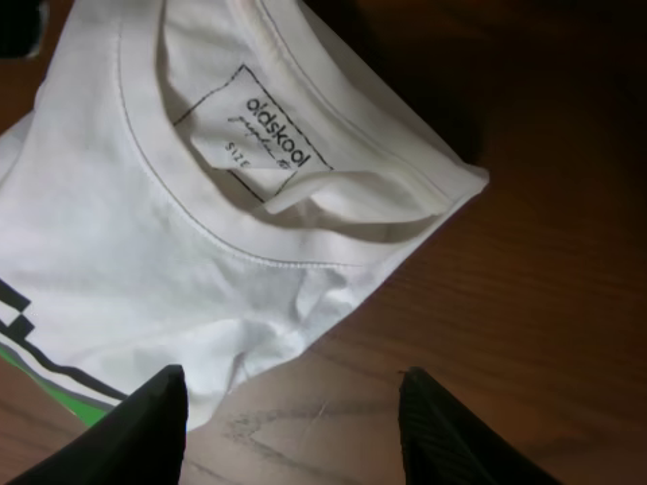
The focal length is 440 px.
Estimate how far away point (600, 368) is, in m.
0.22
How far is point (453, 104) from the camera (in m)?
0.21
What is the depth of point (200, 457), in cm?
24.2
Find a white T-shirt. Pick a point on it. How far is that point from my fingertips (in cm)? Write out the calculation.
Where the fingertips would meet: at (293, 401), depth ≈ 9.5 cm
White T-shirt: at (219, 182), depth ≈ 16.1 cm
Forward = object depth - fingertip depth = 16.1 - 9.5 = 6.6 cm
Right of the fingertips ≈ -2.7 cm
Down from the fingertips ≈ -5.6 cm
Distance = √(forward² + right² + down²) = √(6.6² + (-2.7)² + (-5.6)²) = 9.1 cm
